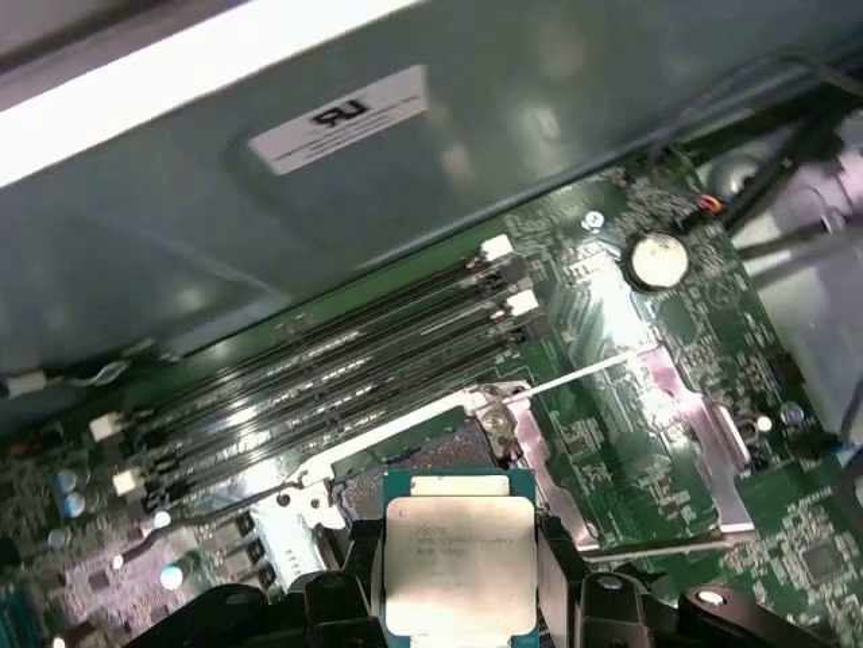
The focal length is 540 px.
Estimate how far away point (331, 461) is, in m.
0.194
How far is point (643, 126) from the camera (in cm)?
17.8
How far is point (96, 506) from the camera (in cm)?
19.5
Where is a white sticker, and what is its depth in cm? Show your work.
Pixel: (387, 101)
Edges: (261, 159), (425, 85)
Size in the image = √((425 - 261)² + (159 - 85)²) = 180 px
Physical size ≈ 3.0 cm
Depth = focal length × physical size / size in the image = 540 × 3.0 / 180 = 9.0 cm
